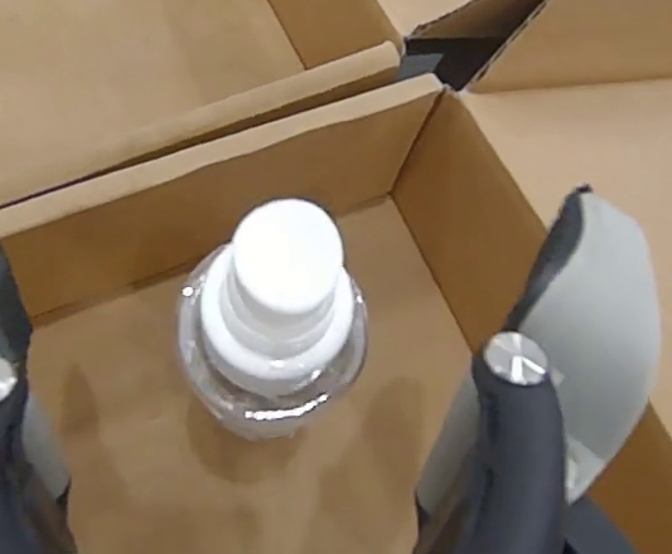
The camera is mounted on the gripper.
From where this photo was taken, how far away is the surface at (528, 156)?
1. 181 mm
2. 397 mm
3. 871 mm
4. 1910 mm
1. 181 mm

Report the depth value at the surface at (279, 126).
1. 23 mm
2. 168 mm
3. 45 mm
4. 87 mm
2. 168 mm

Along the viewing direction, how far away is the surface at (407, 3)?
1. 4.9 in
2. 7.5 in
2. 7.5 in

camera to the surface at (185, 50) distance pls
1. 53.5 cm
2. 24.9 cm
2. 24.9 cm

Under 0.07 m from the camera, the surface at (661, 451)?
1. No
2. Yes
1. No

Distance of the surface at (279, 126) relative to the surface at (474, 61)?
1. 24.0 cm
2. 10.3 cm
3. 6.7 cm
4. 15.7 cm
3. 6.7 cm

